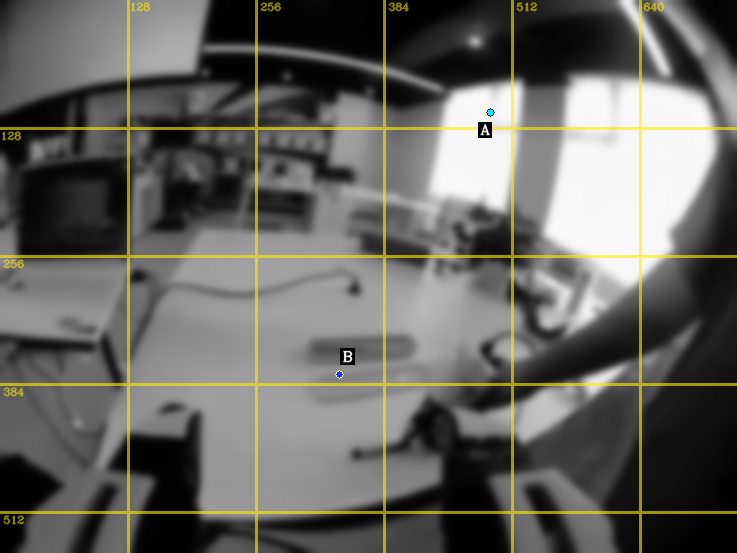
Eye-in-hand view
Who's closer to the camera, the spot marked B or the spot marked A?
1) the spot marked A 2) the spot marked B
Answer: 2
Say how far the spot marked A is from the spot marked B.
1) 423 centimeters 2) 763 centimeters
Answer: 1
